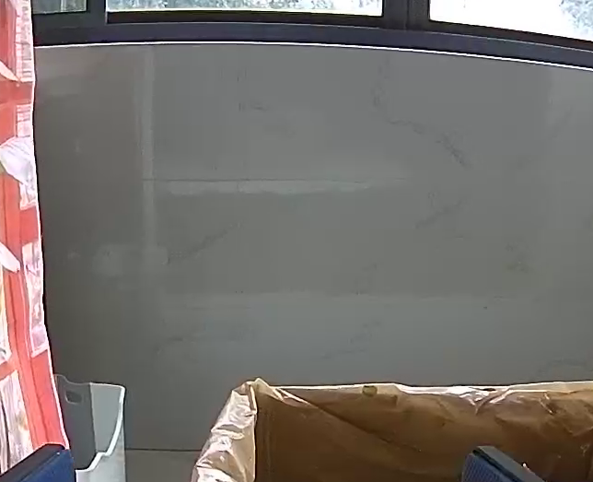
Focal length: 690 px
(1) Does the gap between the lens and the spot at pixel column 319, row 199 exceed 3 m? Write 1 for yes and 0 for no.
Solution: 0
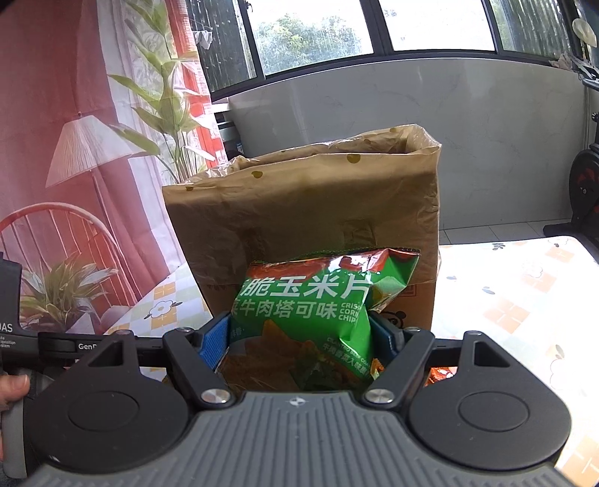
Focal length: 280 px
(2) Does the gap between the lens and the spot at pixel column 337, row 111 exceed 2.6 m? Write 1 for yes and 0 for no.
Solution: 0
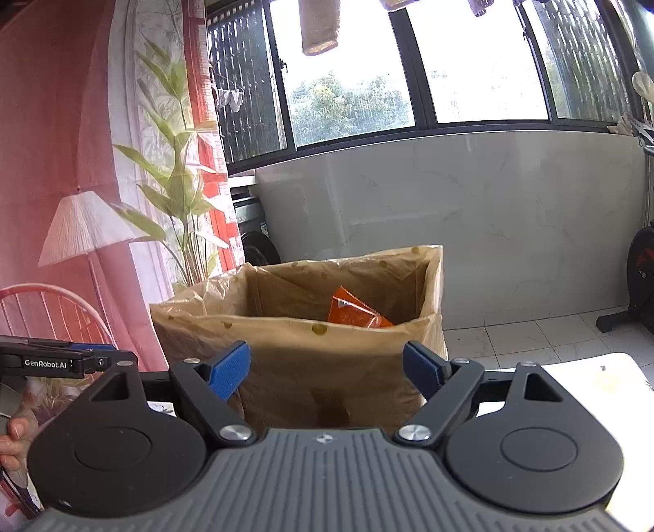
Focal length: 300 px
(3) Does the gap between the lens and the spot at pixel column 535, row 318 exceed 0.8 m? Write 1 for yes and 0 for no.
Solution: 1
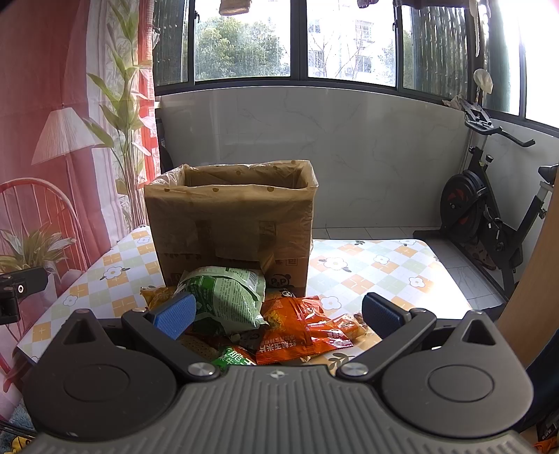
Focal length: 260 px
(4) Does the gap between the lens and the spot at pixel column 261, row 55 exceed 1 m? Write 1 for yes and 0 for no.
Solution: 1
